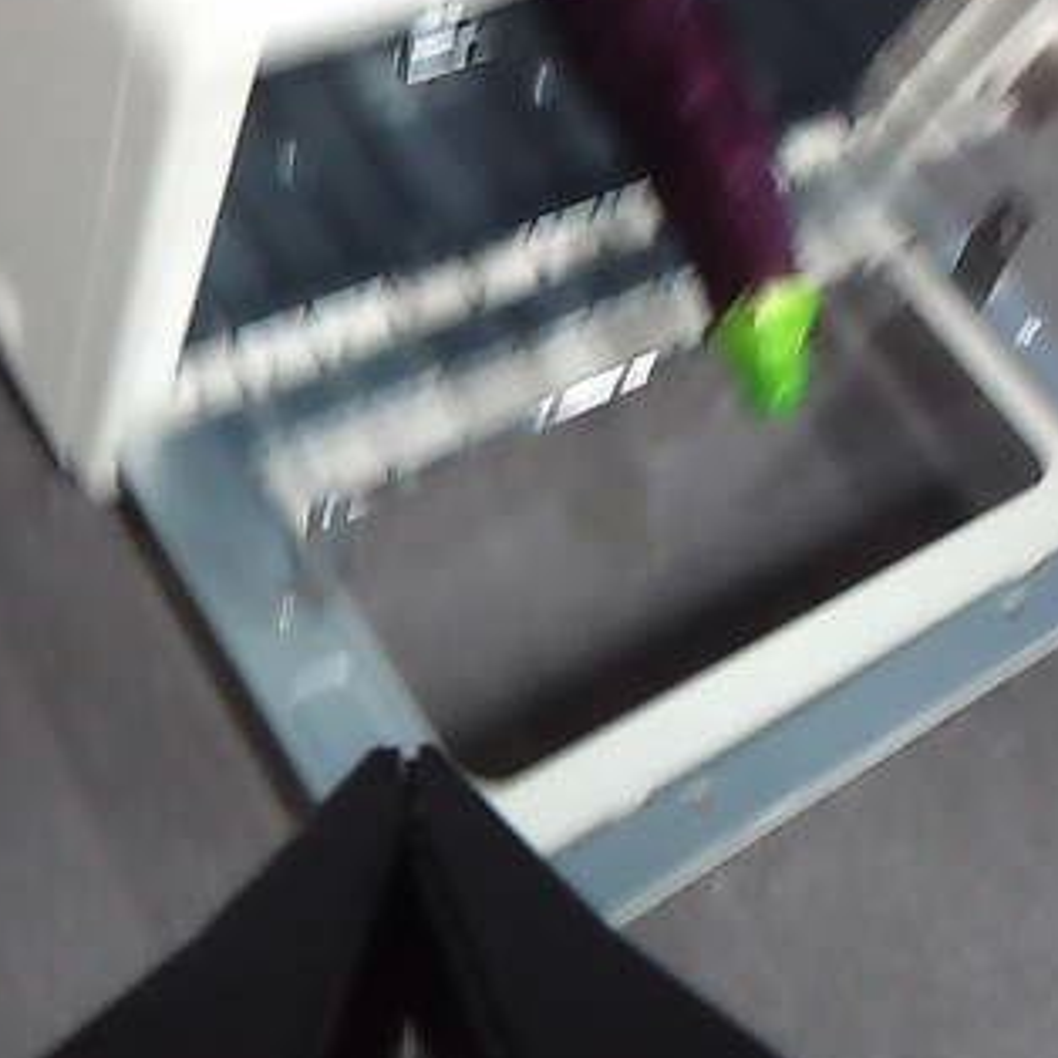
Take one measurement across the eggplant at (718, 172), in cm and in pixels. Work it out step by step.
True size ≈ 3.2 cm
Edges: (658, 204), (772, 145)
Size in pixels = √((772 − 658)² + (204 − 145)²) = 128 px
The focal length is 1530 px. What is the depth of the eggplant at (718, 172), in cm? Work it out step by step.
Depth = focal length × true size ÷ size in pixels = 1530 × 3.2 ÷ 128 = 38.2 cm
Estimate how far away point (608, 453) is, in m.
0.479
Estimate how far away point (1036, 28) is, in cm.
46.3
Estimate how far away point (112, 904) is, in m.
0.380
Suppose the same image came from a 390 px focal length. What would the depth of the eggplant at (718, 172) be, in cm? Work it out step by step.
Depth = focal length × true size ÷ size in pixels = 390 × 3.2 ÷ 128 = 9.8 cm
